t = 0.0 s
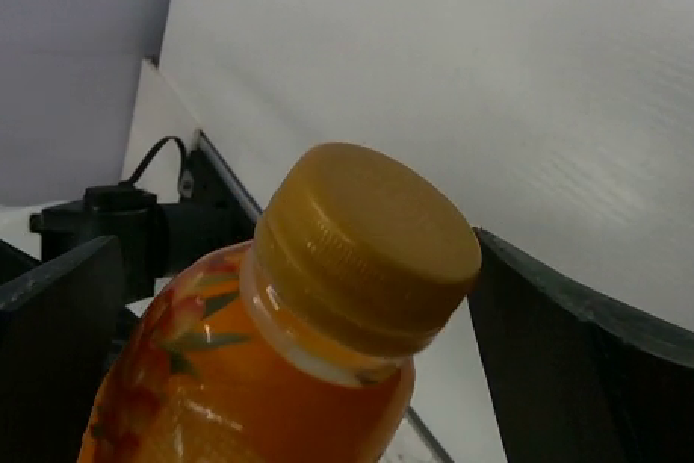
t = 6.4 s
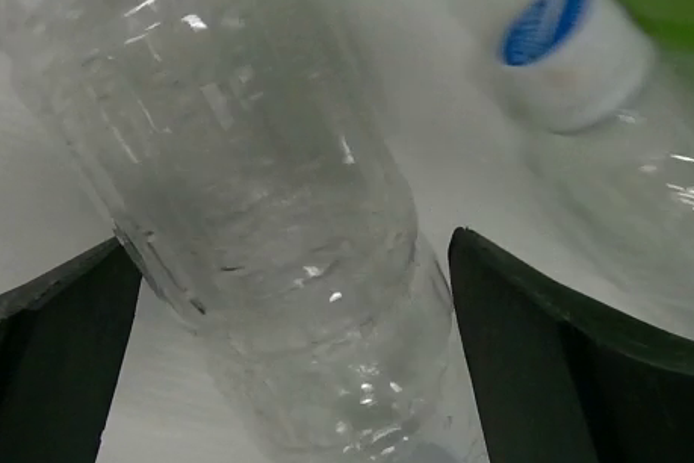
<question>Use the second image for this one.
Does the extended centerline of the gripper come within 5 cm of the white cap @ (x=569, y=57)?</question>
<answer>No.</answer>
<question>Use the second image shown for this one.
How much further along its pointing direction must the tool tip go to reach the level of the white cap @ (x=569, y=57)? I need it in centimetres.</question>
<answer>The white cap @ (x=569, y=57): 2.6 cm.</answer>
